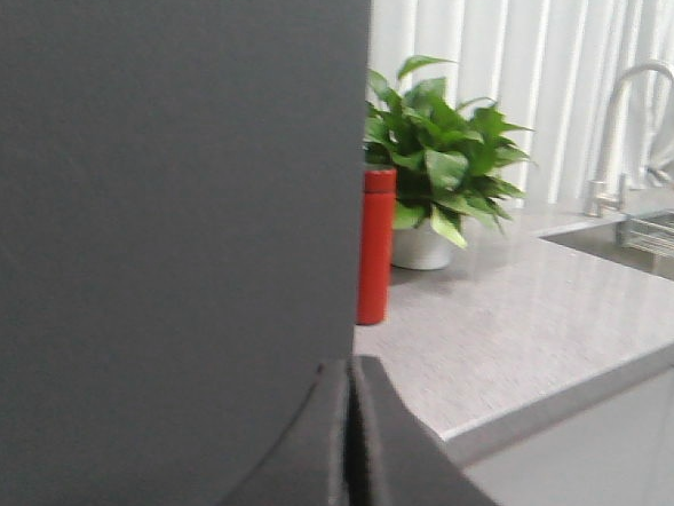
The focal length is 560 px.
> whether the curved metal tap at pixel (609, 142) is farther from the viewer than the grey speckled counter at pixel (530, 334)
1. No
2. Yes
2
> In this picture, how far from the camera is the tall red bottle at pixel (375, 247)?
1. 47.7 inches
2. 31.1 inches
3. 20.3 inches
2
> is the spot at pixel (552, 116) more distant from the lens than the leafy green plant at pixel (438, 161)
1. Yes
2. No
1
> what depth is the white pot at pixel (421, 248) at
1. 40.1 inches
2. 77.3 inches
1
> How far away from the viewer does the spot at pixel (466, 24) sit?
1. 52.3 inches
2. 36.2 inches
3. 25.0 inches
1
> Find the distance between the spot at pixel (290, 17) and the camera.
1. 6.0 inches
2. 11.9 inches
2
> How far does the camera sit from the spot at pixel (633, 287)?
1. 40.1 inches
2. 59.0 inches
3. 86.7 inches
1
